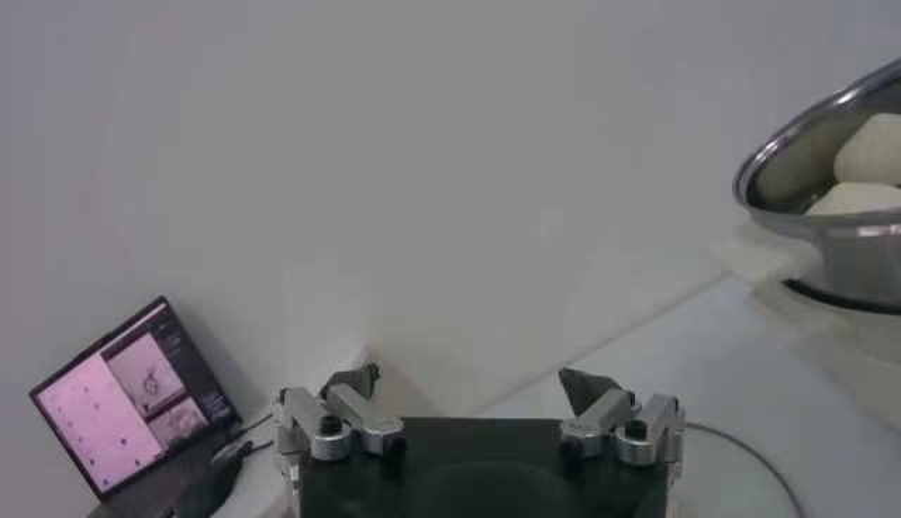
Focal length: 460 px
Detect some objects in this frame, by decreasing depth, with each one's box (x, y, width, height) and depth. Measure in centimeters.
black laptop: [30, 297, 209, 221]; 79.7 cm
white cylindrical object: [835, 114, 66, 72]; 38.2 cm
white cylindrical object: [807, 183, 94, 32]; 32.5 cm
silver metal bowl: [733, 59, 168, 255]; 27.7 cm

